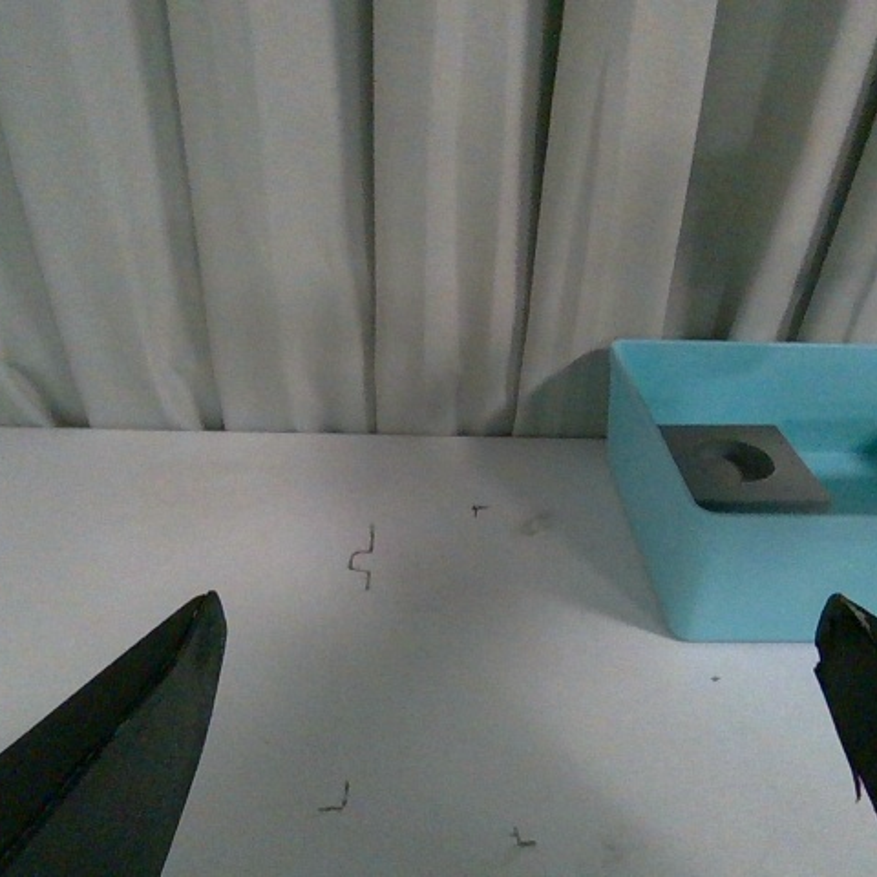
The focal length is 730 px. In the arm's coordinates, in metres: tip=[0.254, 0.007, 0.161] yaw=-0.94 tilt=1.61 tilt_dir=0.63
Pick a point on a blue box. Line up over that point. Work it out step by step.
Blue box: at (739, 576)
Going straight down, the gripper lands: below the picture
Error right in the picture ~ 0.169 m
Error up in the picture ~ 0.250 m
Picture right, in the arm's axes = (cos(yaw), sin(yaw)) = (cos(-0.94), sin(-0.94)) = (0.590, -0.808)
Picture up, in the arm's axes = (-sin(yaw), cos(yaw)) = (0.808, 0.590)
Move = error right * picture right + error up * picture up = 0.169 * (0.590, -0.808) + 0.250 * (0.808, 0.590) = (0.302, 0.011) m
New position = tip + move = (0.254, 0.007) + (0.302, 0.011) = (0.556, 0.018) m
Distance to move = sqrt(0.302**2 + 0.011**2) = 0.302 m
Already lined up (within 0.02 m)? 0.302 >= 0.02, so no
